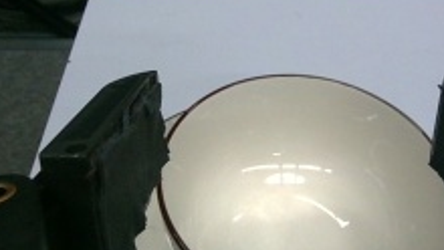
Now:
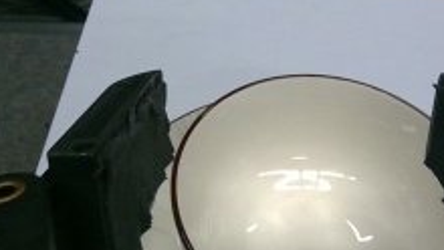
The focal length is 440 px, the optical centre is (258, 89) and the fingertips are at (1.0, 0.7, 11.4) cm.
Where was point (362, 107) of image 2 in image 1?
[339, 105]
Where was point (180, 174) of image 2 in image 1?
[165, 170]
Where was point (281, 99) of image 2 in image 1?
[262, 98]
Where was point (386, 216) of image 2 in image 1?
[363, 205]
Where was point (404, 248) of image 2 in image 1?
[380, 233]
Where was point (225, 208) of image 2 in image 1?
[209, 201]
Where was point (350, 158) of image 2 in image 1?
[328, 152]
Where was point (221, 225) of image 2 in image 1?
[206, 217]
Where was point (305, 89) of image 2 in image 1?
[285, 88]
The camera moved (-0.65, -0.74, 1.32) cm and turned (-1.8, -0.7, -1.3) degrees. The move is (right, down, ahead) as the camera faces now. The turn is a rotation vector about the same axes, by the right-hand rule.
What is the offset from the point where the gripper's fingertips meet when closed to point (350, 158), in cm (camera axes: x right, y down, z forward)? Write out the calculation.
Same point in image 1: (328, 152)
Lens distortion: small
Corrected for the turn = (328, 152) rotated by (1.8, 0.7, 1.3) degrees = (332, 140)
Disparity in x = 332 - 350 = -18 px
Pixels from centre = 332 - 258 = 74 px
Depth = (focal length × move right - pixels from centre × move ahead) / disparity = (440 × (-0.65) - 74 × 1.32) / (-18) = (-286 - 97.68) / (-18) = -383.68 / (-18) = 21.3 cm
Right of the camera = (x - centre x) × depth / focal length = (350 - 258) × 21.3 / 440 = 4.5 cm
Down from the camera = (y - centre y) × depth / focal length = (158 - 89) × 21.3 / 440 = 3.3 cm
From the fingertips = (right, down, depth) - fingertips = (4.5, 3.3, 21.3) - (1.0, 0.7, 11.4) = (3.5, 2.6, 9.9) cm
If I closed now, would that point be between the fingertips? no
